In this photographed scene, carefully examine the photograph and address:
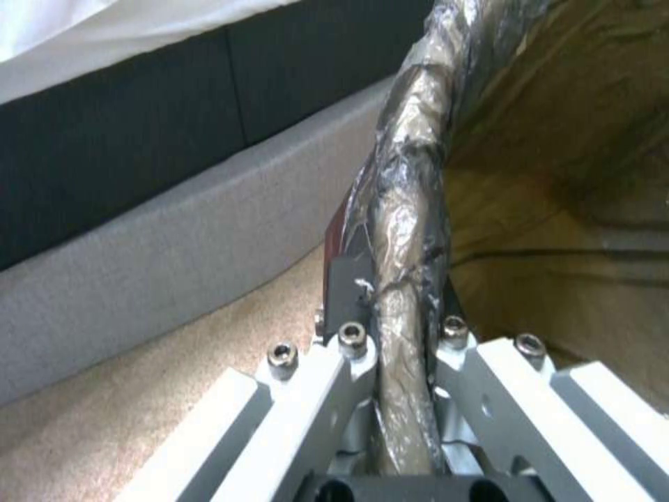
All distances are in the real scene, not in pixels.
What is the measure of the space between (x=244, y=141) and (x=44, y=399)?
0.399 meters

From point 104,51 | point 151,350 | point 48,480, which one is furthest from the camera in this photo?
point 151,350

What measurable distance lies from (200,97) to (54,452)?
39.8 cm

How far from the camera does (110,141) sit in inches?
14.90

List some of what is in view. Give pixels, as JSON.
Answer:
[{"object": "trash bin", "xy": [410, 208]}]

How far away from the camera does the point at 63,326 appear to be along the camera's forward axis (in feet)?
1.468

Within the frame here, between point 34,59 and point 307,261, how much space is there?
43.2cm

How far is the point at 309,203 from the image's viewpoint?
596mm

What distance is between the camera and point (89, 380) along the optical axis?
49.5 cm

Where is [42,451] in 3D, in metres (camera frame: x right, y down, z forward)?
(-0.384, 0.194, 0.440)

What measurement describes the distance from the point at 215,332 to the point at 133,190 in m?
0.209

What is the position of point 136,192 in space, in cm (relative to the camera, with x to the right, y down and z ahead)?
(-25.0, -5.9, 42.3)

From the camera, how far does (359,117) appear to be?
24.04 inches

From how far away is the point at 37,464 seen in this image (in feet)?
1.414

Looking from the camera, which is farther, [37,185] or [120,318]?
[120,318]

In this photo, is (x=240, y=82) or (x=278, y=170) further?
(x=278, y=170)

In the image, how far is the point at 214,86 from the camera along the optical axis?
43.4cm

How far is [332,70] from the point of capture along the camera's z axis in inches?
21.86
